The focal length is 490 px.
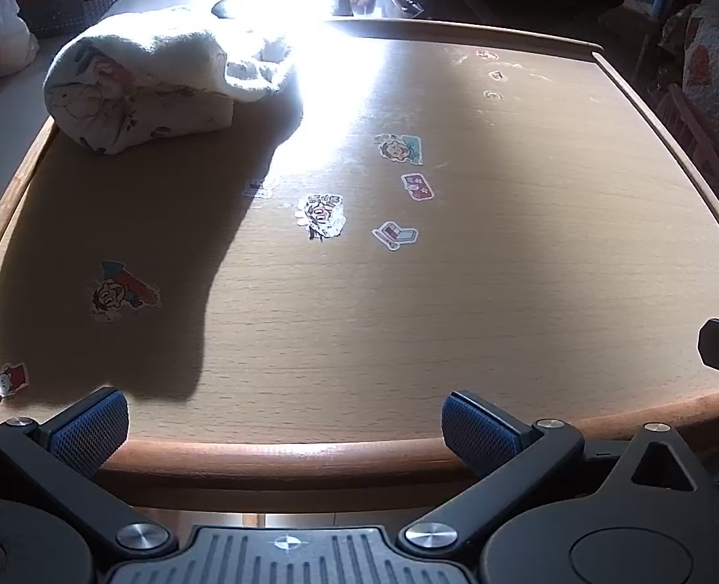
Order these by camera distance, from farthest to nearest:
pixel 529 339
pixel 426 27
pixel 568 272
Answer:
1. pixel 426 27
2. pixel 568 272
3. pixel 529 339

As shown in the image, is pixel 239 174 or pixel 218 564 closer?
pixel 218 564

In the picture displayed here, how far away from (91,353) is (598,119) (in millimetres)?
375

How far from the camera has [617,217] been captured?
0.880 ft

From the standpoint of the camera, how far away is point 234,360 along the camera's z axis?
0.193 m

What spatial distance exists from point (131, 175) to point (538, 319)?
0.760 feet

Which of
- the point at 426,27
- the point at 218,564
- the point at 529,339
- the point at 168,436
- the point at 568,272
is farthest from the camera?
the point at 426,27

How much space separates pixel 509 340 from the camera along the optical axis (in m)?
0.210

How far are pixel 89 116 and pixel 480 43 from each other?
332 millimetres

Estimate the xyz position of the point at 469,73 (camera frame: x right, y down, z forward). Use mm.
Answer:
(91, -170, 355)

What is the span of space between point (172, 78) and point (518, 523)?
257 millimetres

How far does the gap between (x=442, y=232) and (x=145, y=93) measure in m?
0.196

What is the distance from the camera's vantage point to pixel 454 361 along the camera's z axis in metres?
0.202

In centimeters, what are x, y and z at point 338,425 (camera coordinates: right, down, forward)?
(-0.7, 5.0, 18.1)

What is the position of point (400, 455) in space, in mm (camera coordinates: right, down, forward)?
(16, 58, 168)

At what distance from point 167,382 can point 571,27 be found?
0.897m

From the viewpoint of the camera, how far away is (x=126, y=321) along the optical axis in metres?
0.199

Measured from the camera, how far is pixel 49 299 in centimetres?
20.0

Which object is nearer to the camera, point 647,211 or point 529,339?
point 529,339

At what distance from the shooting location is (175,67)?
0.751 feet

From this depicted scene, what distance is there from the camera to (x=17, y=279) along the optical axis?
8.09 inches

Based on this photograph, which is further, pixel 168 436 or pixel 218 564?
pixel 168 436

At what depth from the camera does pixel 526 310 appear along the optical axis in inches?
8.68
